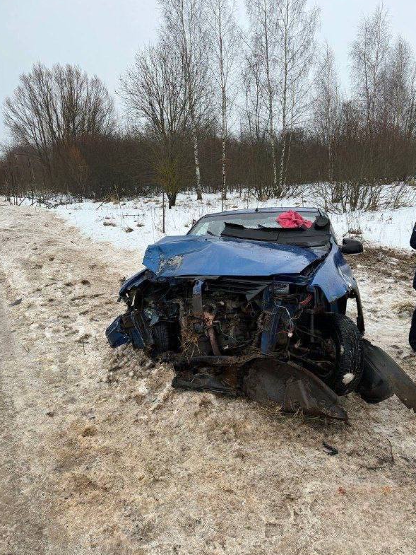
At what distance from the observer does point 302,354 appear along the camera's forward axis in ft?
9.06

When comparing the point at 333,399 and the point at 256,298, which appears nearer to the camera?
the point at 333,399

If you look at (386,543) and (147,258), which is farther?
(147,258)

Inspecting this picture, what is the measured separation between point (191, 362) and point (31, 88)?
37025 millimetres

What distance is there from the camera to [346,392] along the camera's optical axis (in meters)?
2.61

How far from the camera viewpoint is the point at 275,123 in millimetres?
17488

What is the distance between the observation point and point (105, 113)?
3039cm

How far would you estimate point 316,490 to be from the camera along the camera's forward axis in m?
2.03

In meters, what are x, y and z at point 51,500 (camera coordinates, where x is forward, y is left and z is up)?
(2.03, 0.91, -1.30)

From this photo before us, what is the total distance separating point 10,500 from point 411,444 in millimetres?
2585

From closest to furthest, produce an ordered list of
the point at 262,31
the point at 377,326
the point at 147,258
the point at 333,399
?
the point at 333,399, the point at 147,258, the point at 377,326, the point at 262,31

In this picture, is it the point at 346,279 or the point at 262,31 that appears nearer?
the point at 346,279

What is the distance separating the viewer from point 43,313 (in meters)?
4.86

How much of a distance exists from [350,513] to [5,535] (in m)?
1.83

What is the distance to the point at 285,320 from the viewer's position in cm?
251

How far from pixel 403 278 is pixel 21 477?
6.15 metres

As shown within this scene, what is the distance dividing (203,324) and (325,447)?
1.21m

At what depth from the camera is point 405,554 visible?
65.0 inches

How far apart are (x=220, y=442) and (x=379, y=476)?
100 centimetres

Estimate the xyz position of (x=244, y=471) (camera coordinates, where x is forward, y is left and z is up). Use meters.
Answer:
(2.18, -0.23, -1.21)

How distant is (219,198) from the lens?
1880cm

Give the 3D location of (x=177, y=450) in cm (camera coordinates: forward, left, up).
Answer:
(237, 21, -118)

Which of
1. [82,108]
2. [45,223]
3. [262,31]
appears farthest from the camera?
[82,108]
